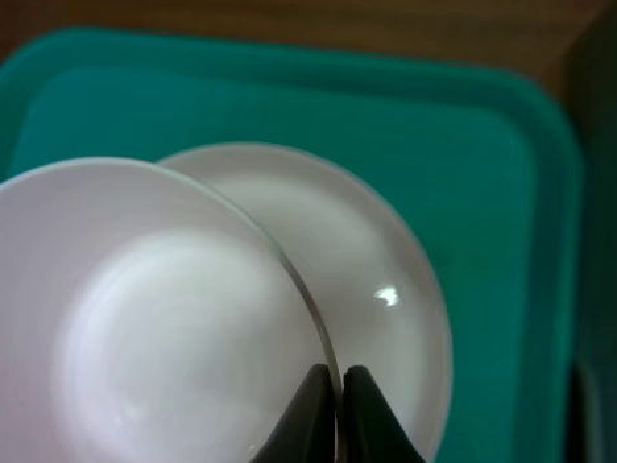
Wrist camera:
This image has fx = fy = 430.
depth of pixel column 148, row 191
Give it in metres. A rough figure will do. Just the number.

0.11

How far off is pixel column 227, row 127 from whoever took this picture, in metres? A rough figure will do. Just the number.

0.23

As seen in the photo, which lies farther from the camera: pixel column 164, row 108 or pixel column 20, row 269?

pixel column 164, row 108

Which one is deeper in the image, pixel column 319, row 122 or pixel column 547, row 172?

pixel column 319, row 122

